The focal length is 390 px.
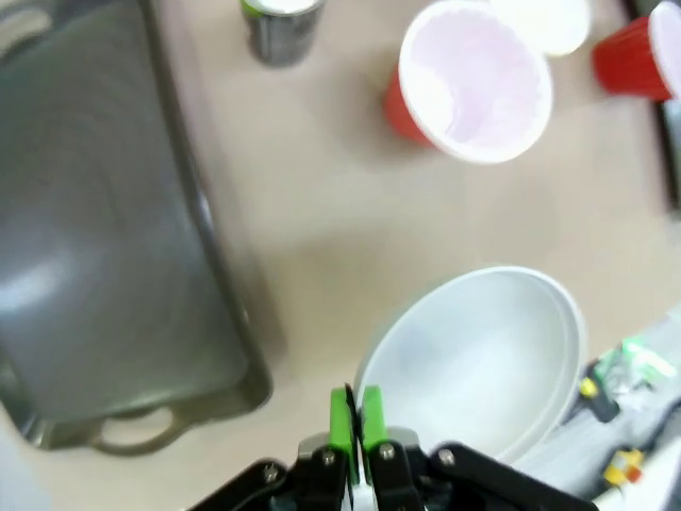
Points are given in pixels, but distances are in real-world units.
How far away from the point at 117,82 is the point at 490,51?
260mm

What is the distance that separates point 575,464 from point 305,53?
0.850 meters

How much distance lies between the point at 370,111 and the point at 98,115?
0.694ft

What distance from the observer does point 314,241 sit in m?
0.305

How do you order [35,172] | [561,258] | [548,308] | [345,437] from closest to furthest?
1. [345,437]
2. [548,308]
3. [35,172]
4. [561,258]

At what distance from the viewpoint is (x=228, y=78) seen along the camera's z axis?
25.9 cm

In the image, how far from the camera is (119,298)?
26.6 cm

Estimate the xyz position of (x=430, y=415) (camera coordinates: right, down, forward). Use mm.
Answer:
(44, 68, 160)

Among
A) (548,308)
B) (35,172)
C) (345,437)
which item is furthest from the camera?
(35,172)

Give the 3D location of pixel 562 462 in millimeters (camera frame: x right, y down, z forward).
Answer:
(458, 396, 601)

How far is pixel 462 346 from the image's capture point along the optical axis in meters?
0.152

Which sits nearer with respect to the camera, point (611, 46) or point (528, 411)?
point (528, 411)

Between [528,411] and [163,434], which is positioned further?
[163,434]

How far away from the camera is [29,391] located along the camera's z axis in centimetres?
25.6

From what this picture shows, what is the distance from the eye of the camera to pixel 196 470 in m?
0.326

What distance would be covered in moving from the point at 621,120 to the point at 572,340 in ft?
1.015

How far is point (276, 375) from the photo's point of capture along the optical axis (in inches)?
12.73

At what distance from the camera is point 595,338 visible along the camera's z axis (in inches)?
13.91

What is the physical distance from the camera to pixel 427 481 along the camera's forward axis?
0.291 feet

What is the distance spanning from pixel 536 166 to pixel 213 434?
0.392 metres

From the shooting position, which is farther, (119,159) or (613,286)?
(613,286)

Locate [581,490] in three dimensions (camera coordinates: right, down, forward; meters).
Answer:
(0.574, 0.522, 0.647)

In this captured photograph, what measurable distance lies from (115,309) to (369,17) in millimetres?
311
